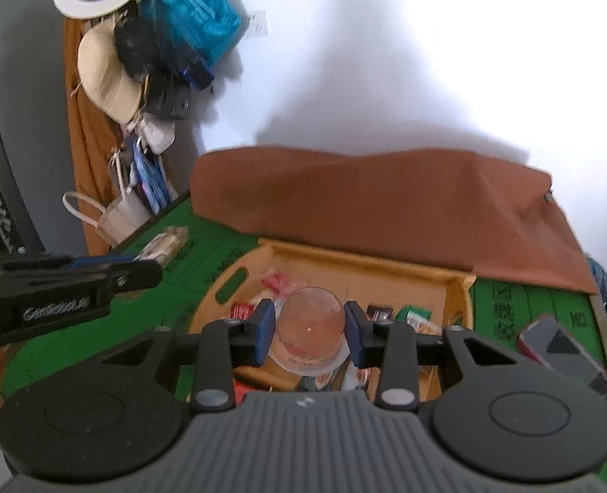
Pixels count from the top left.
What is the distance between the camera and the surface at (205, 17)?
752 mm

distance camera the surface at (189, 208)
797 mm

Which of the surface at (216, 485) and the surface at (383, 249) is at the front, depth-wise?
the surface at (216, 485)

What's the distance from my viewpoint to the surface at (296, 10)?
782 mm

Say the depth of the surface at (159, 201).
1015 mm

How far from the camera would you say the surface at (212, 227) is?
701 mm

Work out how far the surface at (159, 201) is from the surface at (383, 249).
812 mm

